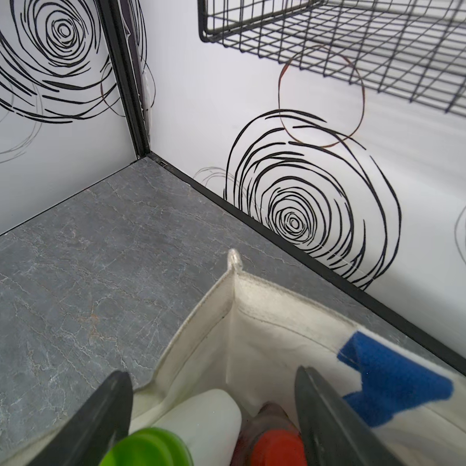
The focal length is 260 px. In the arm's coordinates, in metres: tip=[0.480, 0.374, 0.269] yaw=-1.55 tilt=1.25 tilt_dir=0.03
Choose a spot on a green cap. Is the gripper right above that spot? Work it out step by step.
Green cap: pixel (148, 448)
Spot straight below the gripper: (219, 465)
Error right in the picture ≈ -0.024 m
Error up in the picture ≈ -0.016 m, ignoring height (the point only appears above the landing spot because of the viewpoint)
Picture right, in the arm's axes = (cos(yaw), sin(yaw)) = (cos(-1.55), sin(-1.55)) = (0.021, -1.000)
Picture up, in the arm's axes = (-sin(yaw), cos(yaw)) = (1.000, 0.021)
Move = error right × picture right + error up × picture up = -0.024 × (0.021, -1.000) + (-0.016) × (1.000, 0.021) = (-0.017, 0.024) m
New position = tip + move = (0.480, 0.374) + (-0.017, 0.024) = (0.463, 0.398) m
Distance to move = √((-0.017)² + 0.024²) = 0.029 m
Lined up (within 0.02 m)? 0.029 ≥ 0.02, so no
